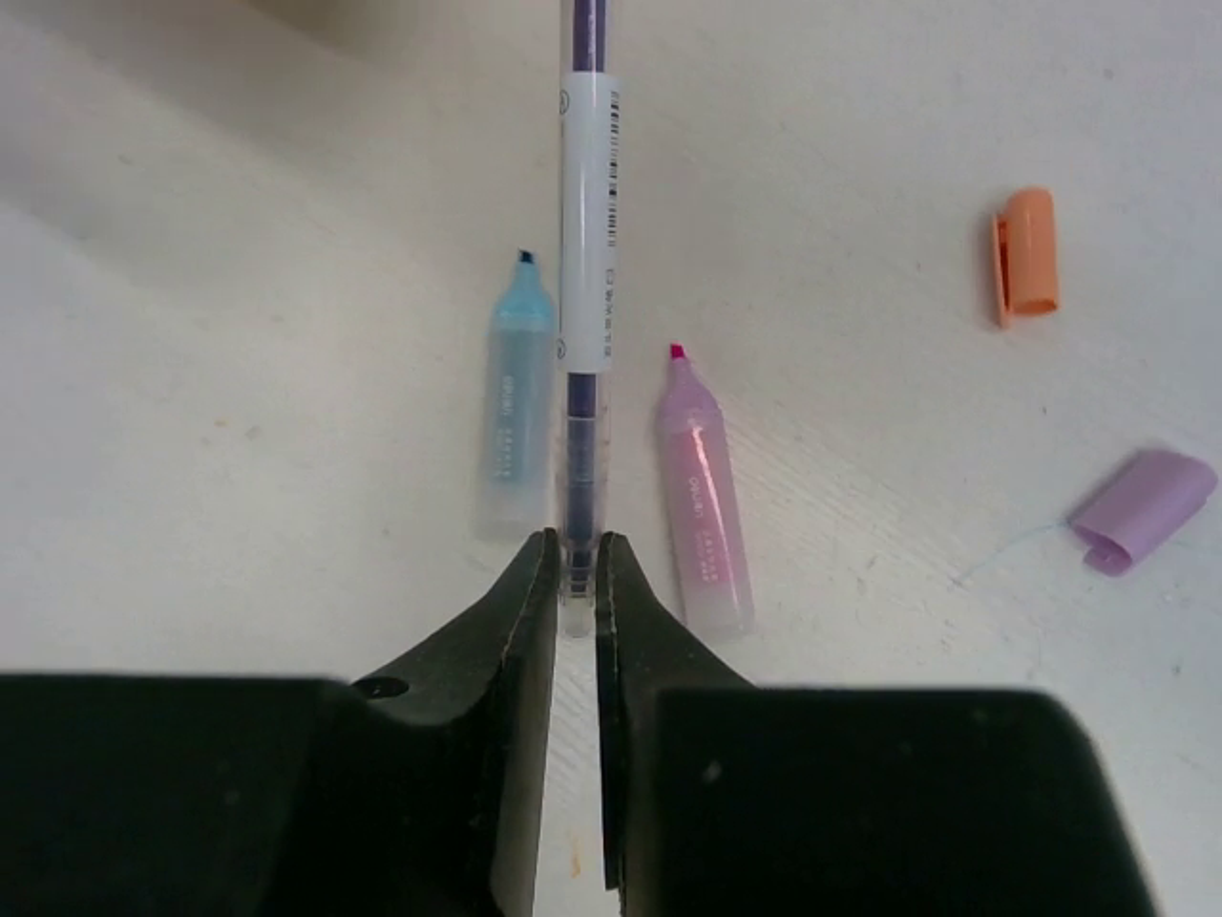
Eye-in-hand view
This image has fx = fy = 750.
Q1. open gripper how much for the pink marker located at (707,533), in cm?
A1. Somewhere near 2.3 centimeters.

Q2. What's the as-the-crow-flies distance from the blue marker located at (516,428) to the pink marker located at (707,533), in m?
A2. Just about 0.077 meters.

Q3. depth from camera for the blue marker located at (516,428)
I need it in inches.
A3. Roughly 10.5 inches.

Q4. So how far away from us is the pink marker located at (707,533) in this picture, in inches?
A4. Estimated at 10.2 inches.

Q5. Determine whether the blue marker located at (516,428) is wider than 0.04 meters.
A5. no

